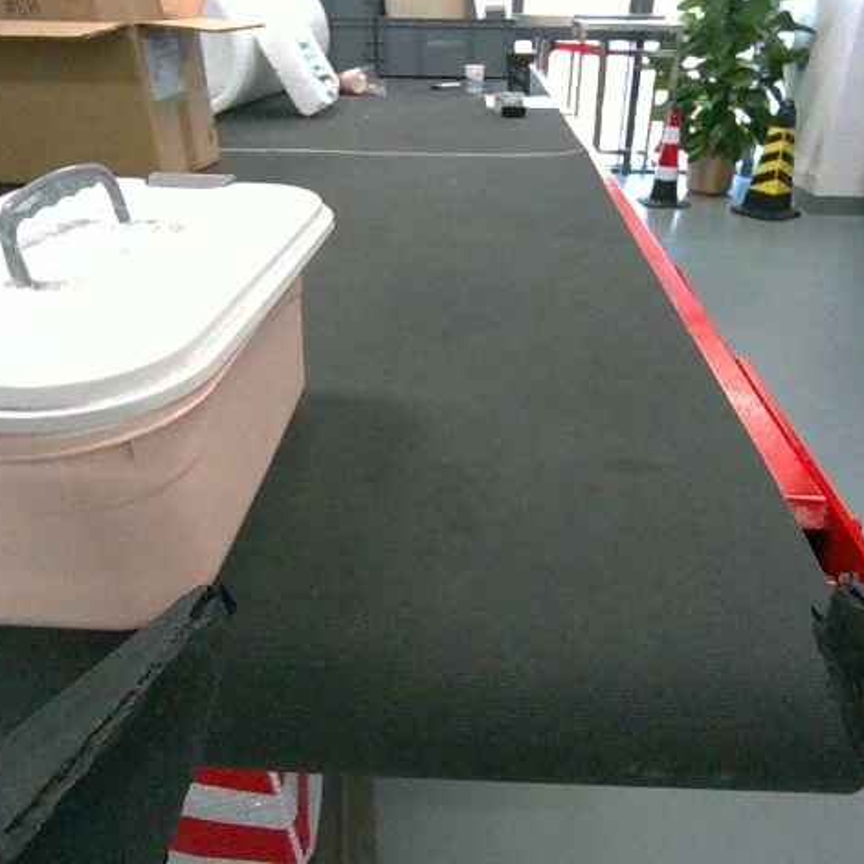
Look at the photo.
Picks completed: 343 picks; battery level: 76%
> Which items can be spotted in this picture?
Lidded bin, cardboard box, long table, potted plant, safety cones, white roll, gripper fingers
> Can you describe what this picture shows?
A gripper's dark fingers frame a long, dark-topped table with a lidded plastic bin and a cardboard box on its left side, while cones and a potted plant stand on the floor beyond.
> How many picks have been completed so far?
So far, 343 picks have been completed.
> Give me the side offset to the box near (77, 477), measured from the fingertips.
Left by 170 mm
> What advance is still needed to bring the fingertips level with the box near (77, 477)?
Around 178 mm
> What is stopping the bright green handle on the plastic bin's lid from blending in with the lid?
The handle isn't bright green; it is grey, which stands out against the white lid.
